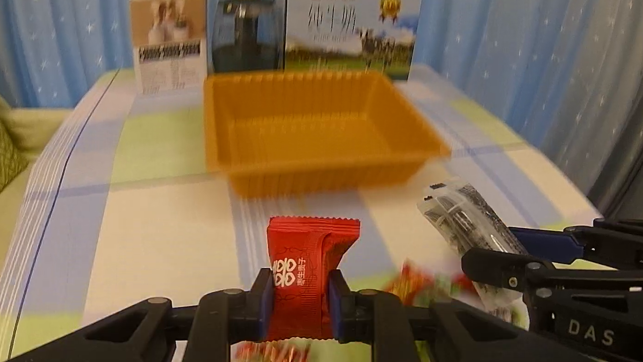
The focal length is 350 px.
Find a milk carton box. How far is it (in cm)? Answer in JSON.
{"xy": [350, 30], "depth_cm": 59.8}
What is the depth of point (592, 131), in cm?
86.4
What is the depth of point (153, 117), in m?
0.507
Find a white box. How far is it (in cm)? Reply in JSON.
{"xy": [169, 39], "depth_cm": 52.3}
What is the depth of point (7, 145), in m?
0.822
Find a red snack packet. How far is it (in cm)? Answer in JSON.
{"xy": [311, 256], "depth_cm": 14.7}
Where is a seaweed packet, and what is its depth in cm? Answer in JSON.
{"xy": [463, 214], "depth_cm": 18.7}
